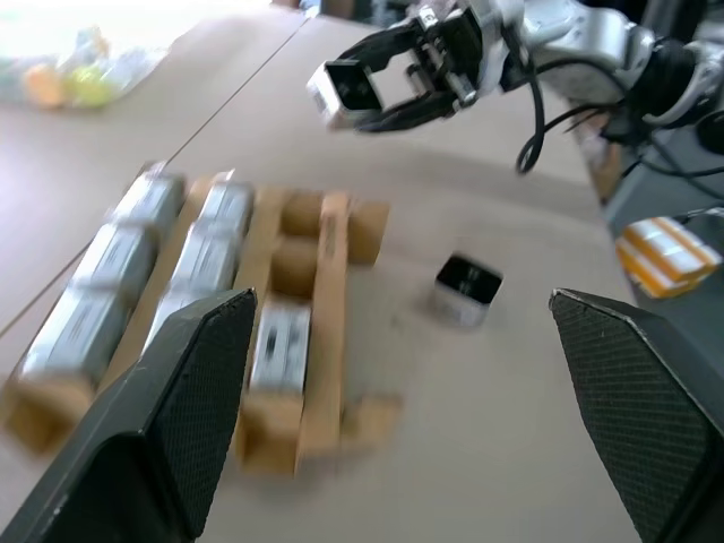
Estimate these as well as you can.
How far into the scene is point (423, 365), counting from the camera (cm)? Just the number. 26.0
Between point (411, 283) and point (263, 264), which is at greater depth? point (411, 283)
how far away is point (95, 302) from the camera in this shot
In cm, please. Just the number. 20.3
